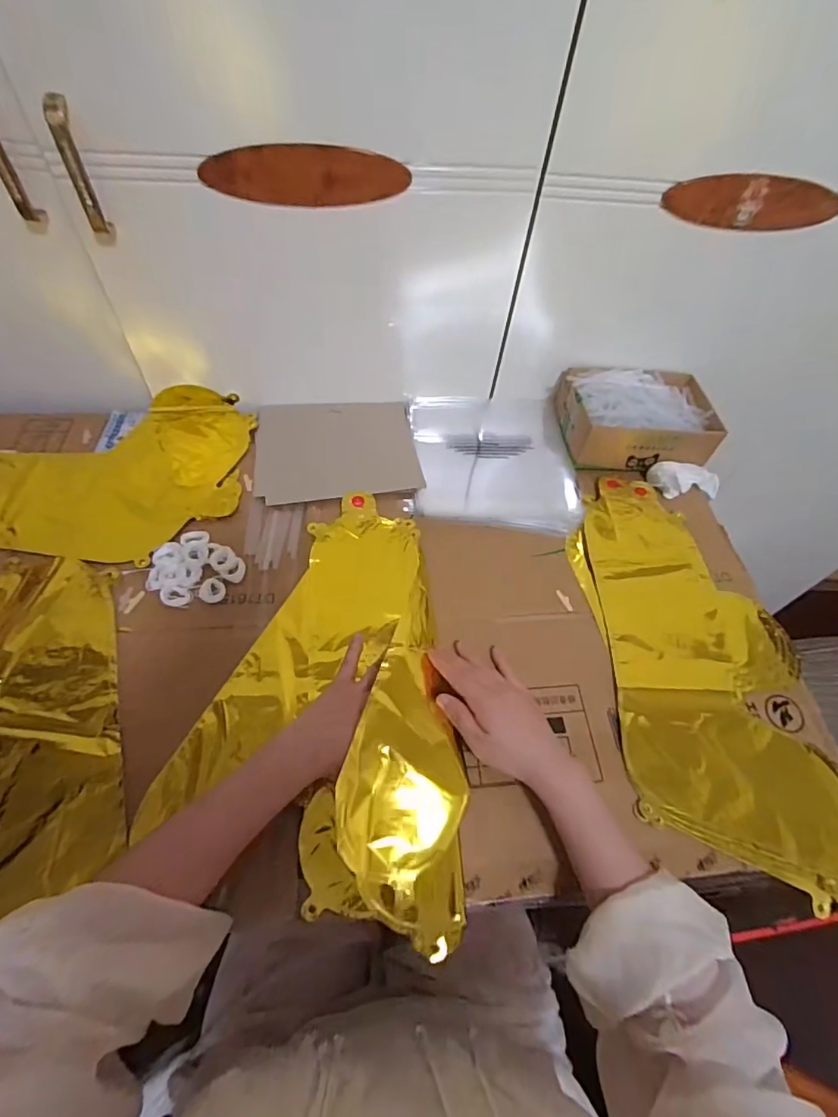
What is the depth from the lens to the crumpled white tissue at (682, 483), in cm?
66.1
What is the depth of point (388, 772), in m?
0.471
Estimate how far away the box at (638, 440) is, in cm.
66.7
